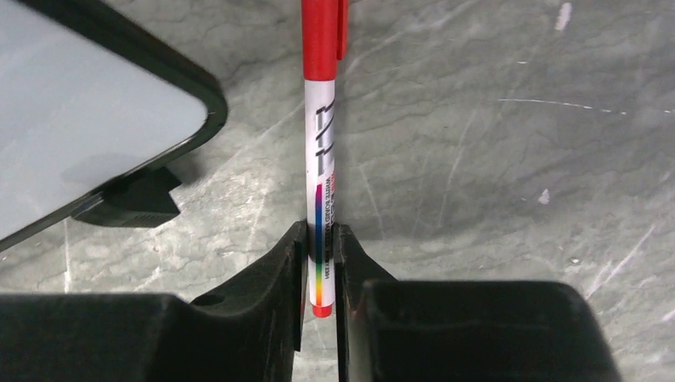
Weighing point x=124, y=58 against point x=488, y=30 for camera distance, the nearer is point x=124, y=58.
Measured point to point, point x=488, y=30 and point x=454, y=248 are 9 centimeters apart.
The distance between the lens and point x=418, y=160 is 14 centimeters.
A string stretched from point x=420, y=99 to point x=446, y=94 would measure 1 centimeter.
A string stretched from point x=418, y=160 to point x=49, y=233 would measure 15 centimeters.
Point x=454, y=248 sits 16 centimeters from the camera.
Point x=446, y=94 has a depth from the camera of 13 centimeters.
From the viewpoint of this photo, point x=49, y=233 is 15 centimeters away.
